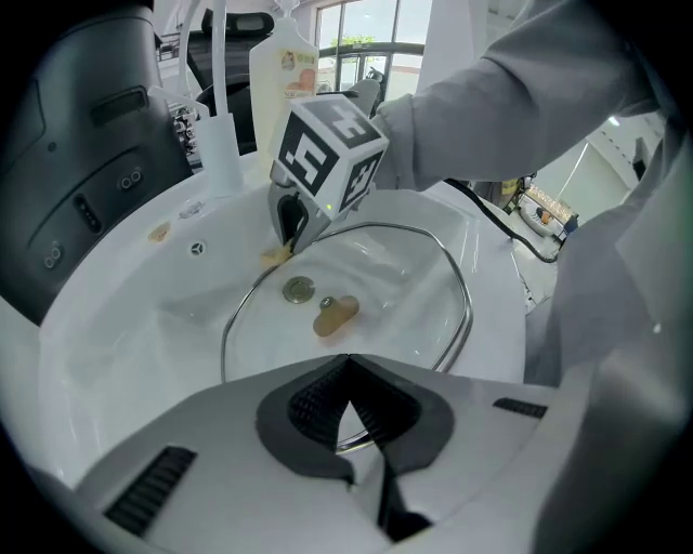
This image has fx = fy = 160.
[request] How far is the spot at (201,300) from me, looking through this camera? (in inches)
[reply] 8.0 inches
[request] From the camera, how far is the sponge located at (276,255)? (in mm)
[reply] 234 millimeters
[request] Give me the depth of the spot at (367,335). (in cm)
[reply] 23.0 centimeters
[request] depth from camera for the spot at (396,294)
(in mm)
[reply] 280 millimeters
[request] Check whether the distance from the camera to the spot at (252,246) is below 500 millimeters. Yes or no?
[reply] Yes
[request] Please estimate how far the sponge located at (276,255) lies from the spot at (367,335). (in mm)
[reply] 181 millimeters
